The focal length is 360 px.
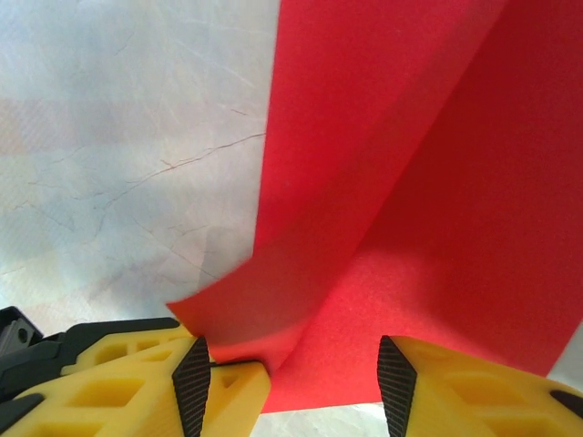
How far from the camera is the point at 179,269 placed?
16.7cm

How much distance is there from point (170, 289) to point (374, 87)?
13.4 cm

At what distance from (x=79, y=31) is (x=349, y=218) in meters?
0.152

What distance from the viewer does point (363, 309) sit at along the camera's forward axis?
0.114 meters

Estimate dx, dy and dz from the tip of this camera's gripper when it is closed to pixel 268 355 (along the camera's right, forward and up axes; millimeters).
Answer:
(-8, 37, -14)

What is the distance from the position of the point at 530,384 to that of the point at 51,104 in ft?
0.774

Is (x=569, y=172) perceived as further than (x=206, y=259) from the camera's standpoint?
No

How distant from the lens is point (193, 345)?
0.083 meters

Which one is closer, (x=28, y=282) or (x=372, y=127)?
(x=372, y=127)

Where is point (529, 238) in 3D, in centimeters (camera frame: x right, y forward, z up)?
(5.7, 8.4, -0.4)

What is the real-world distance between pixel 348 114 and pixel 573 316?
74mm

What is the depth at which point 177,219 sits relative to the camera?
15.9 centimetres

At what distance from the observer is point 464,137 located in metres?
0.086

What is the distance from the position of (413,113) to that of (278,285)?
0.233ft

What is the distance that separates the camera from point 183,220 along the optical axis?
0.156 meters

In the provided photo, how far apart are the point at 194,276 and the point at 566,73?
14.5cm

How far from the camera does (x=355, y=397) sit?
0.127 m

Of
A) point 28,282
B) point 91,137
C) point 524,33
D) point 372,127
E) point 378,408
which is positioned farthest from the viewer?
point 28,282

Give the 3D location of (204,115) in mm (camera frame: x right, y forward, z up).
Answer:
(-31, 132, 39)

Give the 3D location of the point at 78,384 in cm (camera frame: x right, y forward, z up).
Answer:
(-3.9, 6.6, -3.1)

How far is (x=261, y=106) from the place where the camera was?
0.383 ft

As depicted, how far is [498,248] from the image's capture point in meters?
0.088

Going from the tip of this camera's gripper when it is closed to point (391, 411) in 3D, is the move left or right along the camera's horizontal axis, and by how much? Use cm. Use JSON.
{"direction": "right", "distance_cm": 2.3}

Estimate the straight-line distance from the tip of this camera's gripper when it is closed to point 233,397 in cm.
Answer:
3.6

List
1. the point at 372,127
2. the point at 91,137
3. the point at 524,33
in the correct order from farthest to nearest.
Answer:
1. the point at 91,137
2. the point at 372,127
3. the point at 524,33

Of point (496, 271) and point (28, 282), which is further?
point (28, 282)

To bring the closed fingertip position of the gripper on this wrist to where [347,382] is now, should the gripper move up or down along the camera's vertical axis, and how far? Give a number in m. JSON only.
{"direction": "down", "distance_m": 0.023}
